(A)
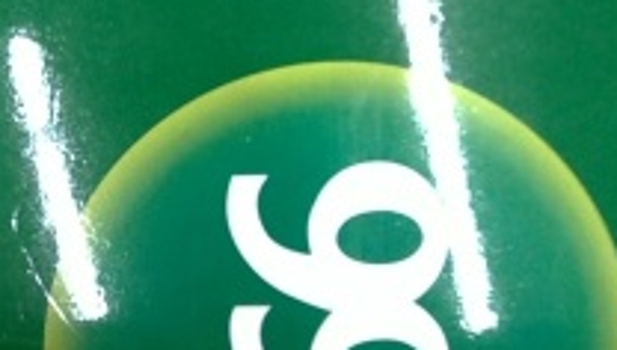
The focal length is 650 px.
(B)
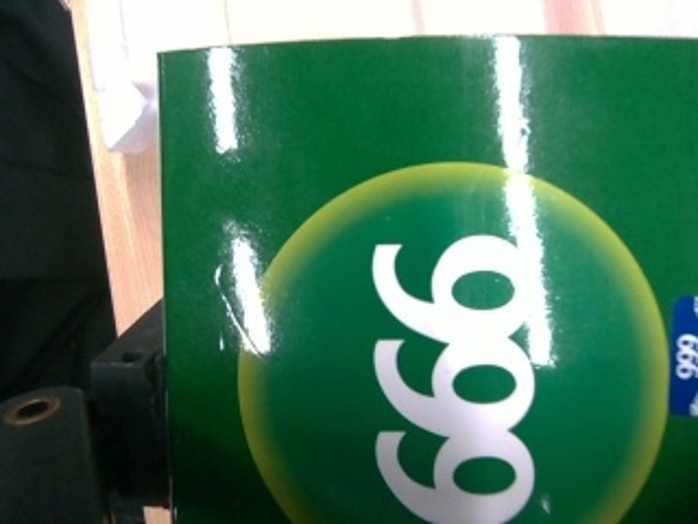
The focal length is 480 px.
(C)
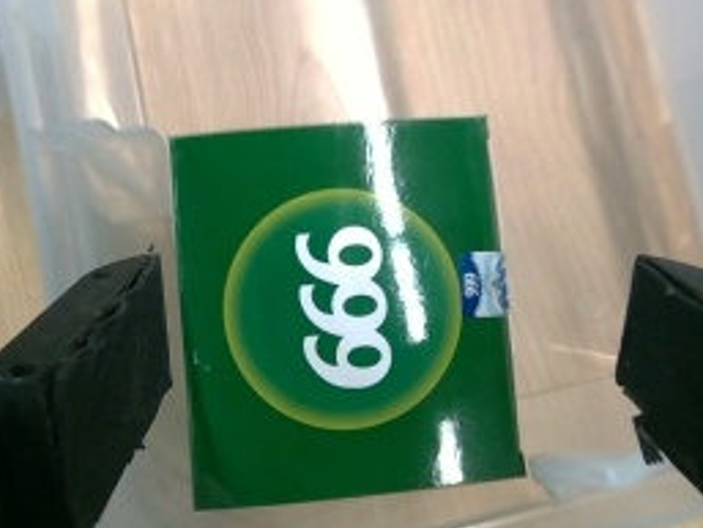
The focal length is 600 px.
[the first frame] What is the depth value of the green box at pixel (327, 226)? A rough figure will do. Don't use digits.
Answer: sixty-four millimetres
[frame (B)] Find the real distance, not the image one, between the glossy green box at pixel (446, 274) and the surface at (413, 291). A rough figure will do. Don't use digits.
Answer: five millimetres
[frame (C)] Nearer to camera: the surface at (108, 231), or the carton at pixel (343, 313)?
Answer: the carton at pixel (343, 313)
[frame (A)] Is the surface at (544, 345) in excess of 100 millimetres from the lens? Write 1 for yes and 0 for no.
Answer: 0
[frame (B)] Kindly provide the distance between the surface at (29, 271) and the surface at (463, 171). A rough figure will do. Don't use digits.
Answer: two hundred forty-eight millimetres
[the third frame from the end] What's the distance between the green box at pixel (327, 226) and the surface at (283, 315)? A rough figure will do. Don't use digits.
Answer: ten millimetres
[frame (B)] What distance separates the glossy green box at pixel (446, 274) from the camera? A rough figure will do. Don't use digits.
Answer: sixty-two millimetres
